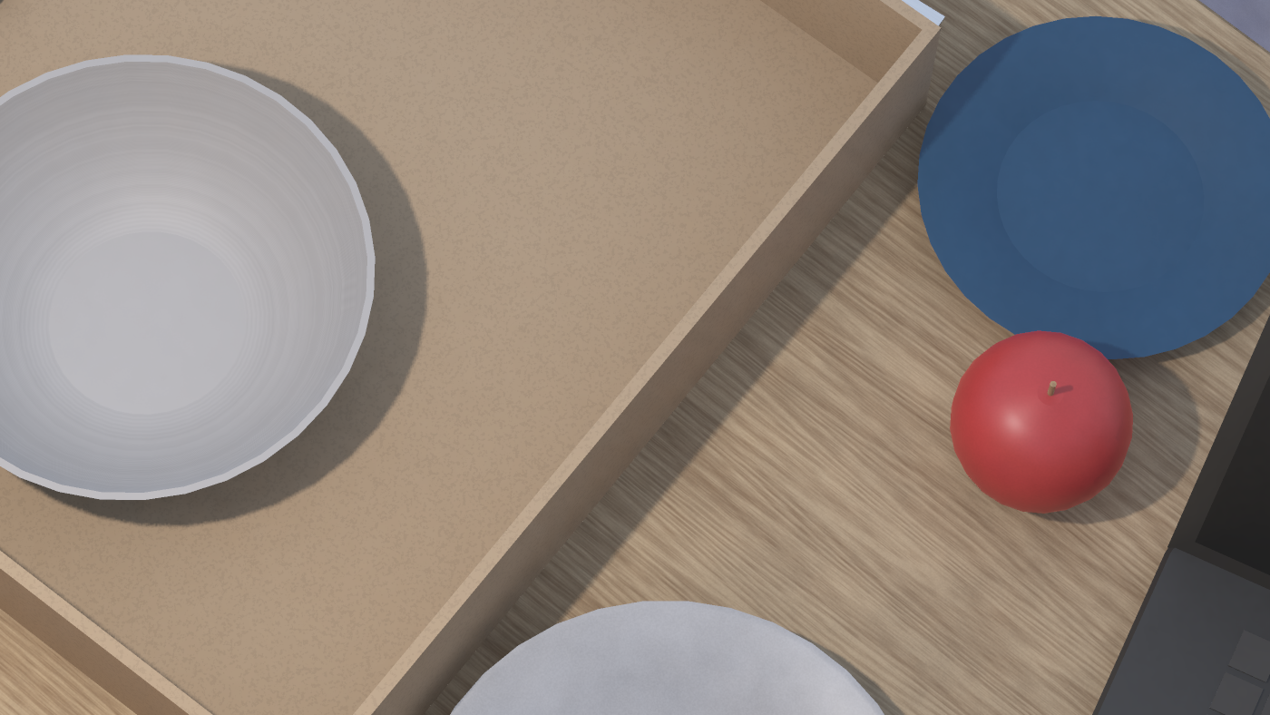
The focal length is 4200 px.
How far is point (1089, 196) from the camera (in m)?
1.720
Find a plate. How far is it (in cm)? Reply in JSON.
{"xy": [1100, 185], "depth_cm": 172.2}
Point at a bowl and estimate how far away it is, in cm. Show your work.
Pixel: (169, 276)
Opposite edges: (187, 59), (187, 493)
Apparent span = 493 − 59 = 434 px
Real span ≈ 18.0 cm
Distance from the camera = focal length × real span / apparent span = 4200 × 18.0 / 434 = 174.2 cm
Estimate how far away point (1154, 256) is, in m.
1.711
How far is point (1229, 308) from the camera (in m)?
1.692
